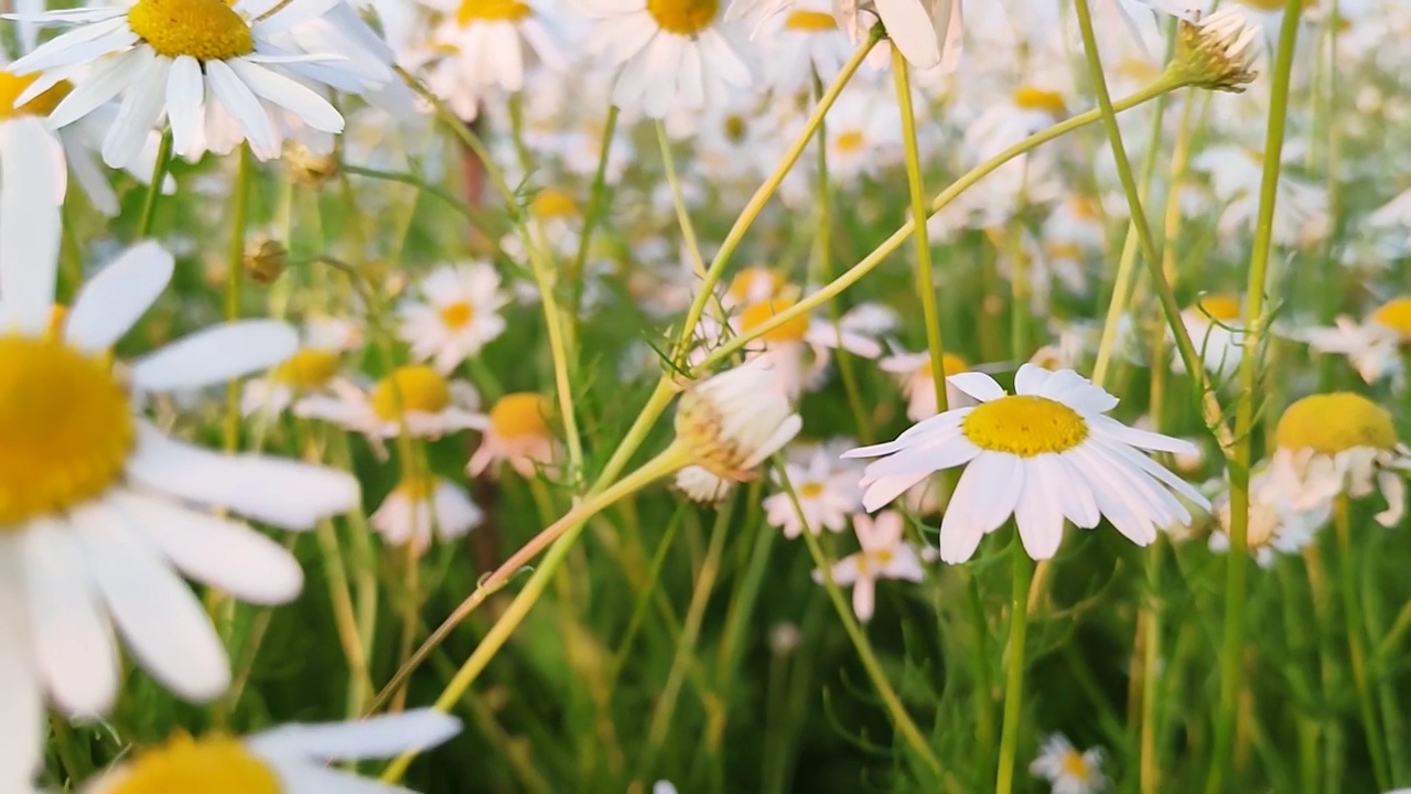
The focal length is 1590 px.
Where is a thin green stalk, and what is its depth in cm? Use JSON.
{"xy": [921, 227], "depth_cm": 14.9}
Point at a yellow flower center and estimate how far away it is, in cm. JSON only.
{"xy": [197, 769], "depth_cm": 10.9}
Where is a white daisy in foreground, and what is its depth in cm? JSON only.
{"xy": [280, 758], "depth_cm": 10.9}
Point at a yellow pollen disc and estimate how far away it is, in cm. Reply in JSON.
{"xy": [1024, 426], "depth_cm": 15.6}
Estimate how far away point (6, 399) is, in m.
0.11
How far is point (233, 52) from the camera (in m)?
0.17
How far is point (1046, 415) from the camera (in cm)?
15.7
